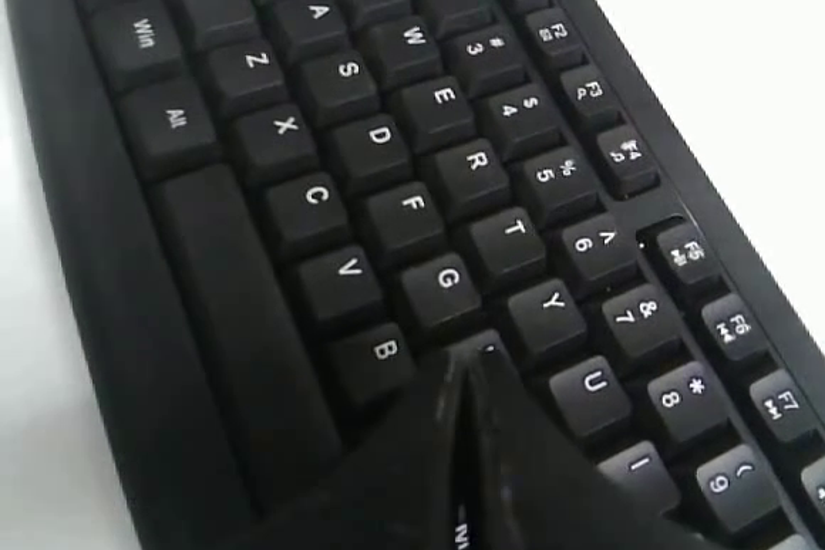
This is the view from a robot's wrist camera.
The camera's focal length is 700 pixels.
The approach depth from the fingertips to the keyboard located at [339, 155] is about 5 centimeters.
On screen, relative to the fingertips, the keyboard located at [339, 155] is higher.
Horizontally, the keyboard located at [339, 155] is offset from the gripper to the left.
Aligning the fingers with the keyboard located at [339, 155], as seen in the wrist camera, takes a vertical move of 4 centimeters up.
